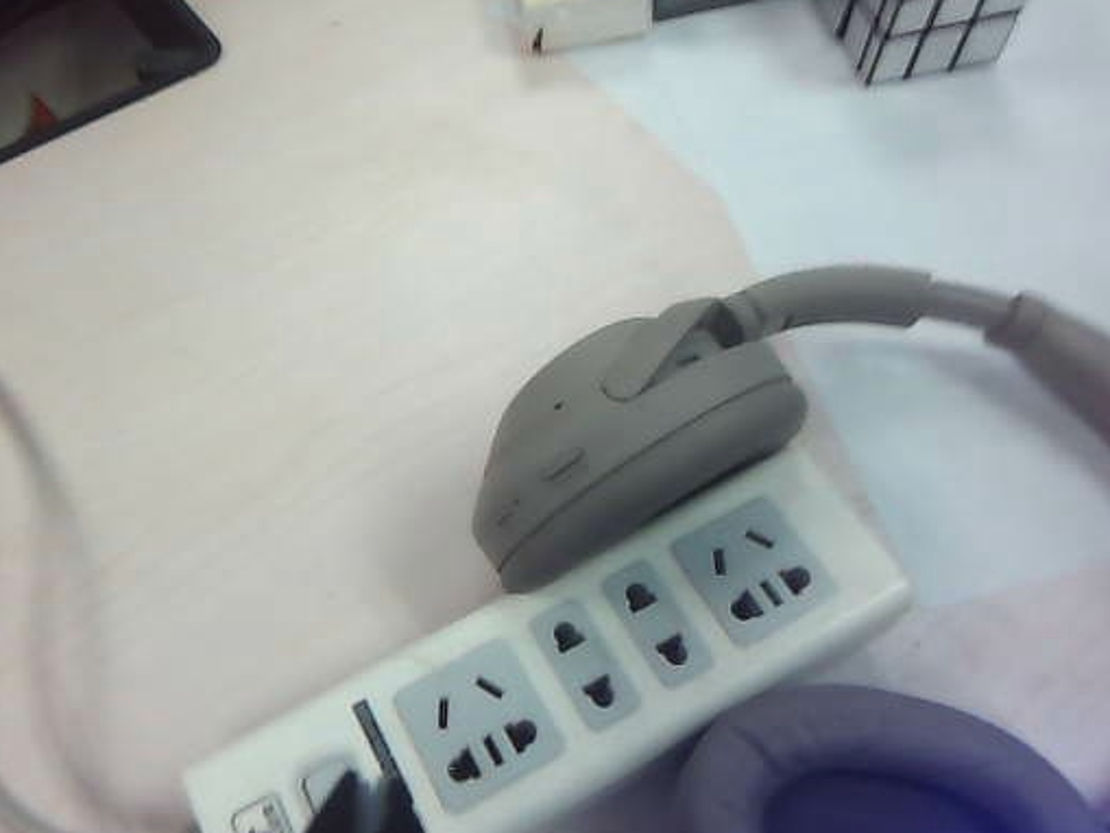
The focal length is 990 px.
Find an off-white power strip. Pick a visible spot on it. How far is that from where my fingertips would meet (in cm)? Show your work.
Where the fingertips would meet: at (370, 794), depth ≈ 9.5 cm
Off-white power strip: at (544, 698), depth ≈ 25.7 cm
Forward = object depth - fingertip depth = 25.7 - 9.5 = 16.2 cm
Right of the fingertips ≈ 2.9 cm
Down from the fingertips ≈ 4.0 cm
Distance = √(forward² + right² + down²) = √(16.2² + 2.9² + 4.0²) = 16.9 cm
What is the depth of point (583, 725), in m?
0.254
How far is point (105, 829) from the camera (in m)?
0.277
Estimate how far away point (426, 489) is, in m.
0.326
